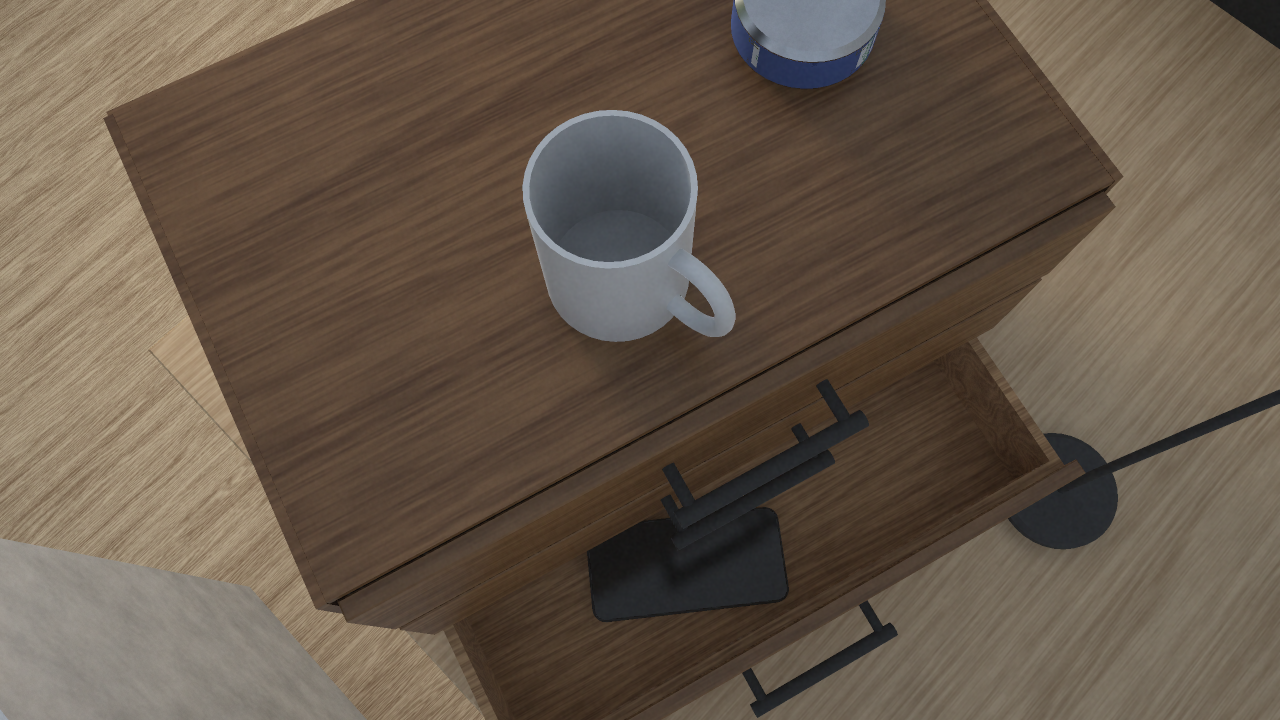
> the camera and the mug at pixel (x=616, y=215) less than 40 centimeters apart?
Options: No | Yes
No
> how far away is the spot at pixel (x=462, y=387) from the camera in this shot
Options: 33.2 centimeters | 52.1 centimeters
52.1 centimeters
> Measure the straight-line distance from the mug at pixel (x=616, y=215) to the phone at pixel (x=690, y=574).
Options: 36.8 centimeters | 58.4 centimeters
36.8 centimeters
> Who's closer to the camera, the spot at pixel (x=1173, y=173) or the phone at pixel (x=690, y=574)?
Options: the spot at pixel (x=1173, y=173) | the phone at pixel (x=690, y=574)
the phone at pixel (x=690, y=574)
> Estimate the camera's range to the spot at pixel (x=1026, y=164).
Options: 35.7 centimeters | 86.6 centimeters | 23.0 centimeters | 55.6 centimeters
55.6 centimeters
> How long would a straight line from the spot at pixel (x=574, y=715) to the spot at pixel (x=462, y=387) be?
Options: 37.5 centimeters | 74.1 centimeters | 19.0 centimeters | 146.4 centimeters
37.5 centimeters
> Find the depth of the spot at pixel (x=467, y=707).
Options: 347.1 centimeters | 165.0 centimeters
165.0 centimeters
